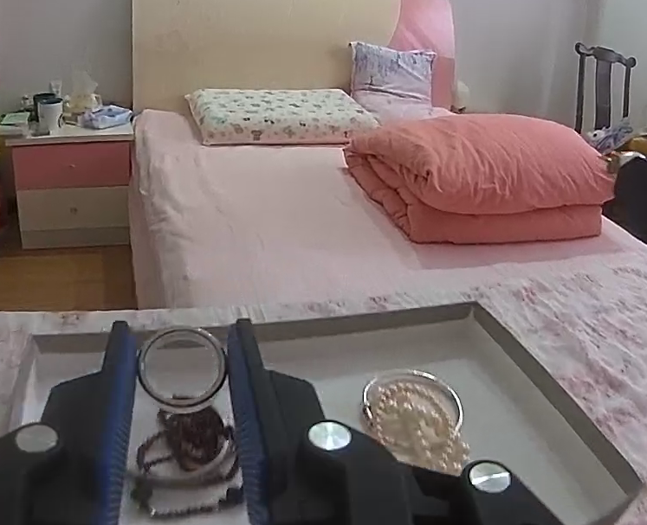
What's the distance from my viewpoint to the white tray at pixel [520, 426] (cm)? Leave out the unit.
33.5
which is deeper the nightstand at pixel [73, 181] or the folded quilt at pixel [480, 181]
nightstand
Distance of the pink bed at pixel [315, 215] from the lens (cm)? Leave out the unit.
134.8
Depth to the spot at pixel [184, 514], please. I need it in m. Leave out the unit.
0.243
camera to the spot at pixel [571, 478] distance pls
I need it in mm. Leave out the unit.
294
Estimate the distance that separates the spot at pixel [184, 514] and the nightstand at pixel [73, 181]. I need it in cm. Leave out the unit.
175.8
